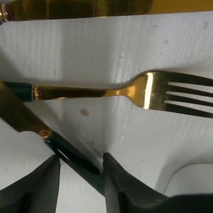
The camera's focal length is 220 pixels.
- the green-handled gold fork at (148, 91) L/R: Right
